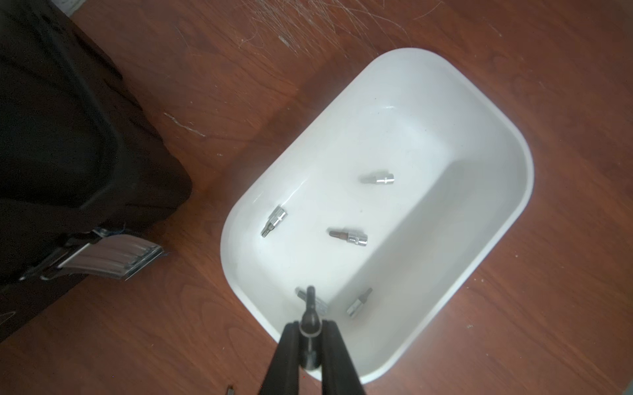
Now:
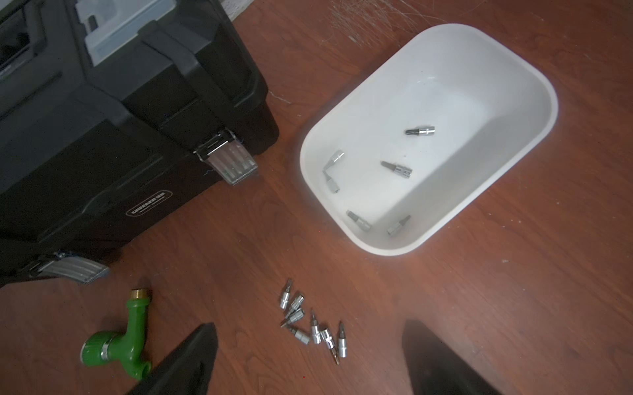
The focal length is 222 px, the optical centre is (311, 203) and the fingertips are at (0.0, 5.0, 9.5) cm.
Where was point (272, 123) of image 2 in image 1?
[178, 173]
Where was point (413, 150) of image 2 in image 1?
[370, 203]
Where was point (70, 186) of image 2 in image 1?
out of view
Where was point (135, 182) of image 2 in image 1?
out of view
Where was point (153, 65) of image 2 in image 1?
out of view
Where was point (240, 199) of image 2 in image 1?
[146, 285]
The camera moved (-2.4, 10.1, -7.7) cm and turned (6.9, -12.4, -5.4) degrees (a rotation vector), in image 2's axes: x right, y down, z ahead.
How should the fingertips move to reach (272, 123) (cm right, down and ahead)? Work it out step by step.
Same point in image 1: (178, 173)
Lens distortion: small
With the camera's turn undone = (178, 173) rotated by (-6.9, 12.4, 5.4) degrees = (239, 193)
Parallax in y = 193 - 123 = 70 px
Pixels from centre = 193 - 203 = -10 px
Depth = (focal length * move down - pixels from centre * move ahead) / parallax = (222 * 10.1 - (-10) * (-7.7)) / 70 = (2242.2 - 77) / 70 = 2165.2 / 70 = 30.9 cm
Right of the camera ~ -5.4 cm
Down from the camera ~ -10.4 cm
From the fingertips = (right, down, depth) - fingertips = (-5.4, -10.4, 30.9) - (0.0, 5.0, 9.5) = (-5.4, -15.4, 21.4) cm
Between the fingers? no
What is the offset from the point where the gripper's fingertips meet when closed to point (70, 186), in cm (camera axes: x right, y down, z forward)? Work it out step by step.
Same point in image 1: out of view, so can't triangulate
Depth ~ 21.2 cm
Right of the camera ~ -23.1 cm
Down from the camera ~ -1.5 cm
From the fingertips = (right, down, depth) - fingertips = (-23.1, -1.5, 21.2) - (0.0, 5.0, 9.5) = (-23.1, -6.5, 11.7) cm
Between the fingers? no
